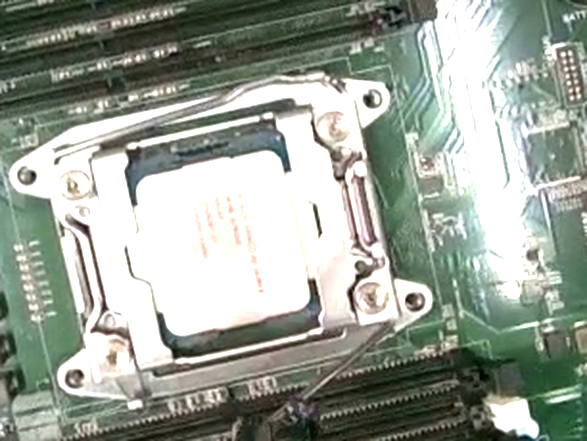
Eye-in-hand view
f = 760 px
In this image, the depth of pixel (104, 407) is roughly 20.8 centimeters.
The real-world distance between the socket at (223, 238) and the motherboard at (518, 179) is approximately 8.3 centimeters.
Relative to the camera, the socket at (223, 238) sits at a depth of 19.9 centimeters.
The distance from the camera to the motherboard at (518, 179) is 21.4 centimeters.
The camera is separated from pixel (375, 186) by 21.0 centimeters.
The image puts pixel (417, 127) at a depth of 20.9 centimeters.
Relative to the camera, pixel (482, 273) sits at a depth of 21.6 centimeters.
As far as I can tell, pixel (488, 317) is 21.8 centimeters from the camera.
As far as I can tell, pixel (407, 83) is 20.8 centimeters from the camera.
